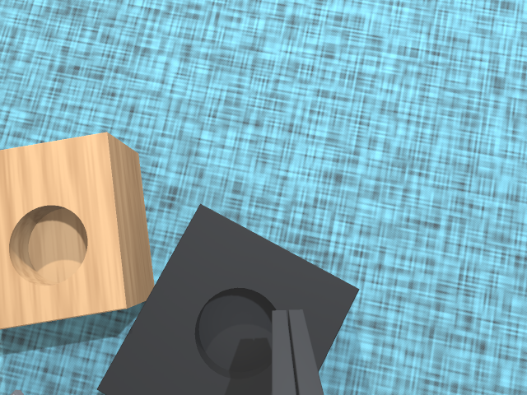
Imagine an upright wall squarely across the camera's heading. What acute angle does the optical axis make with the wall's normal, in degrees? 82
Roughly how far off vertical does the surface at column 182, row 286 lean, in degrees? 90
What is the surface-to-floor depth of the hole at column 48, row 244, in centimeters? 1.4
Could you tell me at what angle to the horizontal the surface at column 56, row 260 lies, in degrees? 0
